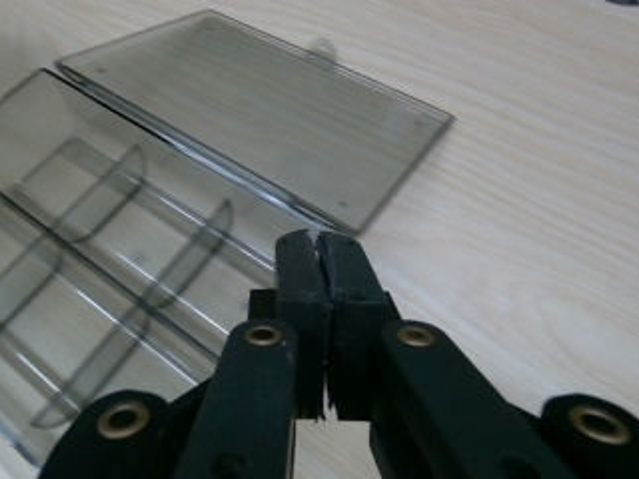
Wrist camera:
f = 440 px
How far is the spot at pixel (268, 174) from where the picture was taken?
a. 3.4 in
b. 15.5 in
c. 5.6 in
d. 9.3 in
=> d
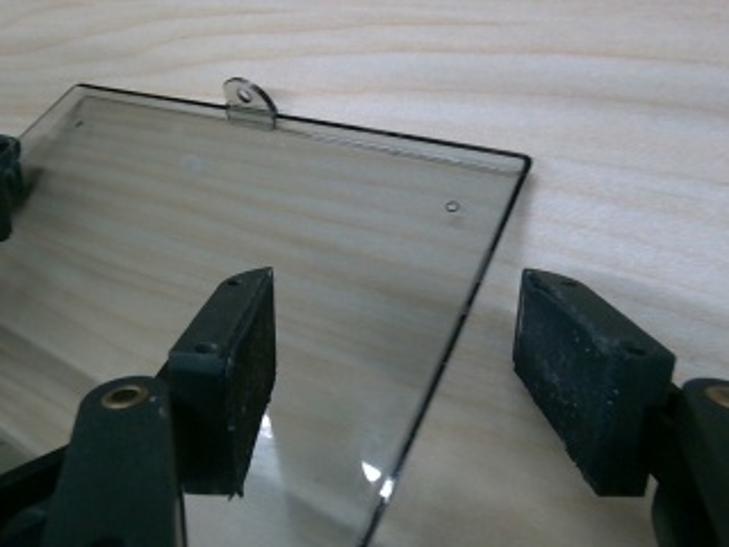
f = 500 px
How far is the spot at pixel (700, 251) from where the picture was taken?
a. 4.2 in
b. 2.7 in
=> a
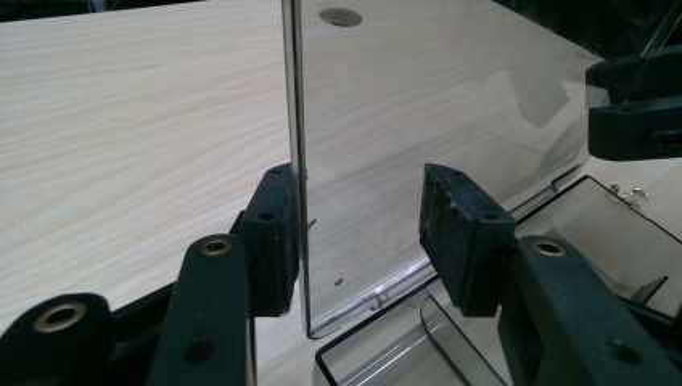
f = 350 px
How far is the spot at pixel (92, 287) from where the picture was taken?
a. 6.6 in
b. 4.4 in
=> a
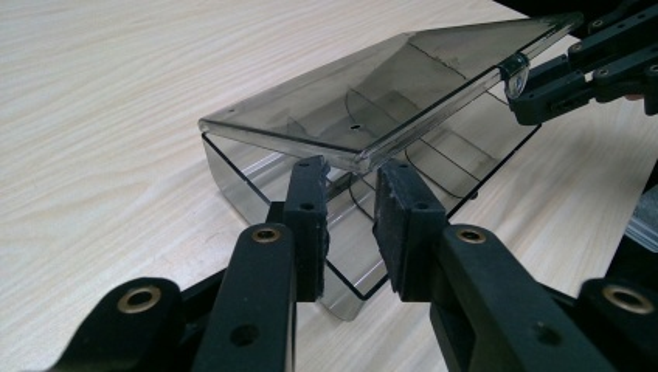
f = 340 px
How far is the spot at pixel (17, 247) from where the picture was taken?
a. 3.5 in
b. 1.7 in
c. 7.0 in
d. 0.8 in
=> c
